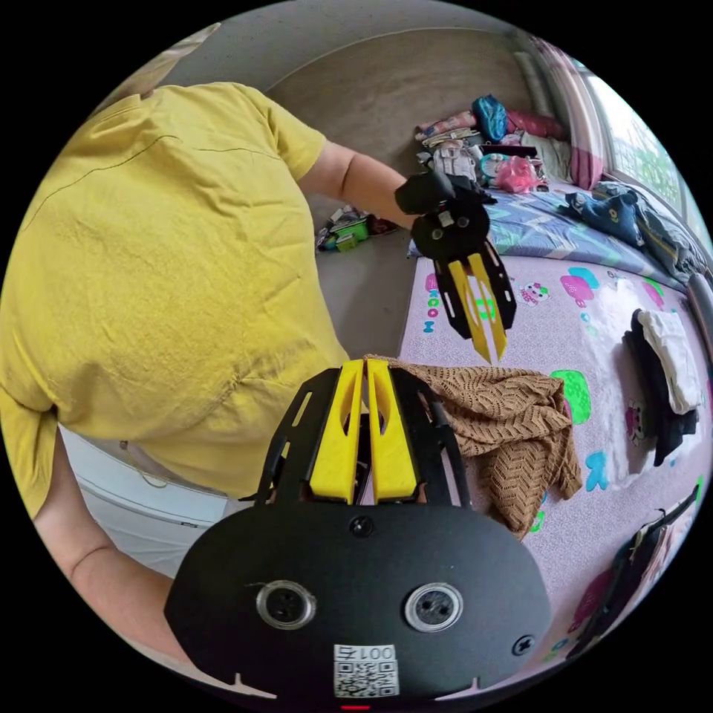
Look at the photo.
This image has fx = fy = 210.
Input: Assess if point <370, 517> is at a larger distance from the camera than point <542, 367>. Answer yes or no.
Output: no
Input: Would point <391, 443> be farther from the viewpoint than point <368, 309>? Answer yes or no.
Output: no
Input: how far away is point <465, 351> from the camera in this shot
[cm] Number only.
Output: 55.7
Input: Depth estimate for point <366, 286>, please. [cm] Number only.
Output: 225.1
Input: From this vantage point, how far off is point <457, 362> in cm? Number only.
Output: 55.1
